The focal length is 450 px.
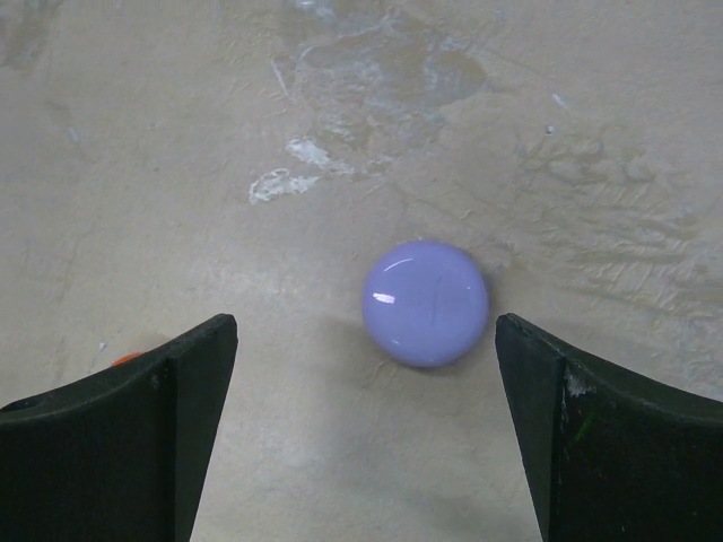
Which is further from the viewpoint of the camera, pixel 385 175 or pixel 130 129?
pixel 130 129

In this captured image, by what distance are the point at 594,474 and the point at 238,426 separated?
0.518 ft

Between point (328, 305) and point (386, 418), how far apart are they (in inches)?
2.14

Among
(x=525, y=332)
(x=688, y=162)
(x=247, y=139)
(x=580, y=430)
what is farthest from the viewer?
(x=247, y=139)

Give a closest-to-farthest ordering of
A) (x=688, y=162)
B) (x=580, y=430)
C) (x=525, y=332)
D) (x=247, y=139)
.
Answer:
(x=580, y=430)
(x=525, y=332)
(x=688, y=162)
(x=247, y=139)

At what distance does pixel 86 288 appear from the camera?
221 millimetres

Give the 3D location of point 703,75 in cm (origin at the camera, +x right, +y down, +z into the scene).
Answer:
(13.0, -7.9, 17.1)

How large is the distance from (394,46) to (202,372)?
159mm

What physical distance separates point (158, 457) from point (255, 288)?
113 millimetres

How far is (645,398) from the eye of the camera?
0.255 feet

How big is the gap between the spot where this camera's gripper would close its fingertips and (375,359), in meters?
0.046

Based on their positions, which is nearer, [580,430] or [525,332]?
[580,430]

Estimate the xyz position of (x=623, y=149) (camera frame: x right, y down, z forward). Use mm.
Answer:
(101, -51, 175)

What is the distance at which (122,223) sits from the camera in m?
0.219

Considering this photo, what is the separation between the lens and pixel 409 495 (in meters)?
0.185

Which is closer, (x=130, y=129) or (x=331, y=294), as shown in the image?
(x=331, y=294)

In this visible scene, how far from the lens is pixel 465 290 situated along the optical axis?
0.542ft

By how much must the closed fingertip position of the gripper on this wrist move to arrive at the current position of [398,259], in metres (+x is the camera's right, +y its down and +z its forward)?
(0.012, -0.023, 0.023)

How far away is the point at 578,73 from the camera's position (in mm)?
180

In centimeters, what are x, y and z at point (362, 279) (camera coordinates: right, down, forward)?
(-0.3, 0.1, 19.3)

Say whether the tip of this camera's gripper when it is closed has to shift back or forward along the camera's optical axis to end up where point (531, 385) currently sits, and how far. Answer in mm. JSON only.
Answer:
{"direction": "back", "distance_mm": 32}

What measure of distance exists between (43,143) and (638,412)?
0.929ft

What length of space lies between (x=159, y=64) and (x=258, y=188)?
3.34 inches

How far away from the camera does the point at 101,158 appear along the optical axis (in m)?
0.223

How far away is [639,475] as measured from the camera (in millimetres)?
71

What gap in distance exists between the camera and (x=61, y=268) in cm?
22.4

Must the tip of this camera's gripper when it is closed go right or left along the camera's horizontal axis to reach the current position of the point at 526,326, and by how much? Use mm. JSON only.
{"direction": "right", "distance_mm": 47}
